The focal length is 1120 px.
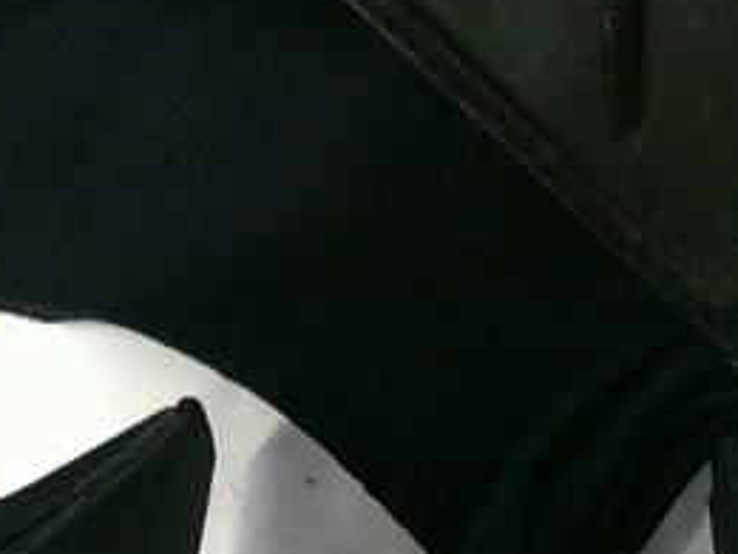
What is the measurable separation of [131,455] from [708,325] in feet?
0.226

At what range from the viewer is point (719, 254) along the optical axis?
0.418 ft

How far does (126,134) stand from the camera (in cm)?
19.3

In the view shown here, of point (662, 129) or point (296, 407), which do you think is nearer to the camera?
point (662, 129)

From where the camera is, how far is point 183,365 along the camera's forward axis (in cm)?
18.1

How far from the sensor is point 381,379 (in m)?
0.173

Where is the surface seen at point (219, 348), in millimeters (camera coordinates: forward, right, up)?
(179, -23, -11)

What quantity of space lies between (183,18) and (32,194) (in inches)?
1.57

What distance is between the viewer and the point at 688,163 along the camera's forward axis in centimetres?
12.5

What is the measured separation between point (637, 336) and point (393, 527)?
0.047 metres

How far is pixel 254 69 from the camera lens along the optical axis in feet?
0.638

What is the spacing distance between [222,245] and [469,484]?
5.6 cm

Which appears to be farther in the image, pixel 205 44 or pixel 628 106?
pixel 205 44

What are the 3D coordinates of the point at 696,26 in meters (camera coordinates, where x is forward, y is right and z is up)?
(0.120, 0.036, 0.028)

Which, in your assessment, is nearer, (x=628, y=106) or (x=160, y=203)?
(x=628, y=106)

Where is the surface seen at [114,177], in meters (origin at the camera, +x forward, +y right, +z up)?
(0.191, -0.042, 0.016)

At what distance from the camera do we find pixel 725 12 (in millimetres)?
119

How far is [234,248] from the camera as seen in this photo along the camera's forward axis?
0.184 m

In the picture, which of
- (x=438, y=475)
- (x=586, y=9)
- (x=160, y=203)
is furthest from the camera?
(x=160, y=203)

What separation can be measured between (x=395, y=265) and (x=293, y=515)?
4.2cm

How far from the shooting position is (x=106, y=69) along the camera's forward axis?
198 millimetres

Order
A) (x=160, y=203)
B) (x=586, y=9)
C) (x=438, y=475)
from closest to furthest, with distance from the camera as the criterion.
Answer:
(x=586, y=9) < (x=438, y=475) < (x=160, y=203)

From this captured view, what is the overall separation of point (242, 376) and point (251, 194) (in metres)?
0.031
